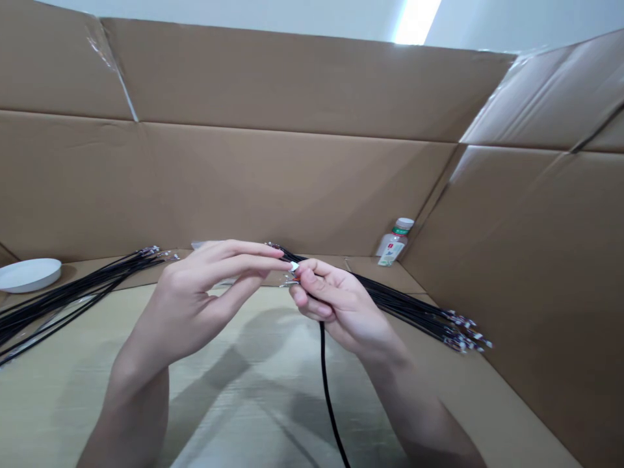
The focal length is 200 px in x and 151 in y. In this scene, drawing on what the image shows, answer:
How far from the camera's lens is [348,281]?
0.699 feet

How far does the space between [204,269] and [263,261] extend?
0.04 m

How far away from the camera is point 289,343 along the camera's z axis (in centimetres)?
38.6

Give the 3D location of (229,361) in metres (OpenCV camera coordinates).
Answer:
(-0.145, 0.299, 0.336)

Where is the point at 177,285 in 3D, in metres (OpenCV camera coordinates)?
(-0.086, 0.044, 0.120)

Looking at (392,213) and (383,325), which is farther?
(392,213)

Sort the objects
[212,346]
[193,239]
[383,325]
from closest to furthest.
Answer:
[383,325] < [212,346] < [193,239]

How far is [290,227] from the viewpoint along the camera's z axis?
2.045 ft

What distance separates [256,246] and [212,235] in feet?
1.65

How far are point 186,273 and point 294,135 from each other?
47.1 centimetres

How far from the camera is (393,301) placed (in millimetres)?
520

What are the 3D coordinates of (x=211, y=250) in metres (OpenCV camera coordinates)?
(-0.080, 0.018, 0.152)

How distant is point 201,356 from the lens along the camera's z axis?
33.5 centimetres

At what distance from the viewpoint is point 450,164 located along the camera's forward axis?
1.806 feet

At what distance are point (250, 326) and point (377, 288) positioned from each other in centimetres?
33.5

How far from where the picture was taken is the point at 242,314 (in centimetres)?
42.1

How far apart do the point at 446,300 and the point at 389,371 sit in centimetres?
42.8

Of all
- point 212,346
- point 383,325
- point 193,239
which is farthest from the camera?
point 193,239

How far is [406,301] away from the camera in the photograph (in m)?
0.52

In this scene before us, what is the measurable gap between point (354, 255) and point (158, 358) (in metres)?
0.65

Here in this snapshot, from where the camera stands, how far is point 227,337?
372 millimetres
